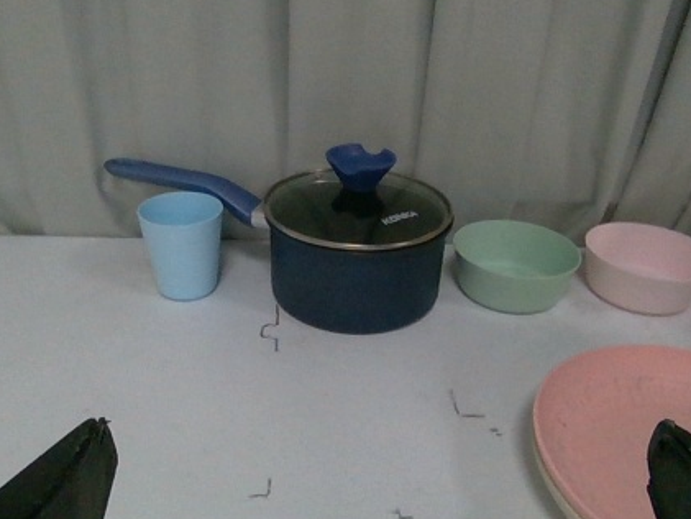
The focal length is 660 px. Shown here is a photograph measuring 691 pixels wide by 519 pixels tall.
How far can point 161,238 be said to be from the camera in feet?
1.848

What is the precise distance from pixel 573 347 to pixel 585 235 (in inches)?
7.12

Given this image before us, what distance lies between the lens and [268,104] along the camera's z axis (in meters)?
0.619

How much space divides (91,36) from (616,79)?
0.478 m

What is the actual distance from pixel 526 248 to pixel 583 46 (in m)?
0.196

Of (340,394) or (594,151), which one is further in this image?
(594,151)

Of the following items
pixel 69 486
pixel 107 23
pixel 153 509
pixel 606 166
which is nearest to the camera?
pixel 69 486

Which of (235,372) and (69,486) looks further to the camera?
(235,372)

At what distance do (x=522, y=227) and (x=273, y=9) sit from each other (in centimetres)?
32.4

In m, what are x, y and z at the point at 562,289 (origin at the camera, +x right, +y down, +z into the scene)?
(0.199, 0.028, 0.614)

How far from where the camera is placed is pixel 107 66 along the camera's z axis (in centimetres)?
59.2

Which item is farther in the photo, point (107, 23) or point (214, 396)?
point (107, 23)

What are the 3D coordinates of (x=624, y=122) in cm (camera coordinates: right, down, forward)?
(26.2, -12.9, 63.6)

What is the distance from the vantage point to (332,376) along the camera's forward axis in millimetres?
524

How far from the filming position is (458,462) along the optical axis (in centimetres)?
44.6

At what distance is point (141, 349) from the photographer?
0.545 m

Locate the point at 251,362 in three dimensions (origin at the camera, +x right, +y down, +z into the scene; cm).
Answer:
(-7.8, 8.5, 53.6)

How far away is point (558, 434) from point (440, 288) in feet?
0.782

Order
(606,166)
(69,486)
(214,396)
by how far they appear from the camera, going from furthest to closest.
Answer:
(606,166) > (214,396) > (69,486)

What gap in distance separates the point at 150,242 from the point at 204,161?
0.112 metres

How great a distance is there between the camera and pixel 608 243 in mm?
690

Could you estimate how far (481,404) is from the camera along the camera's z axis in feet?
1.645

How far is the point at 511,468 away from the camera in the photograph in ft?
1.451
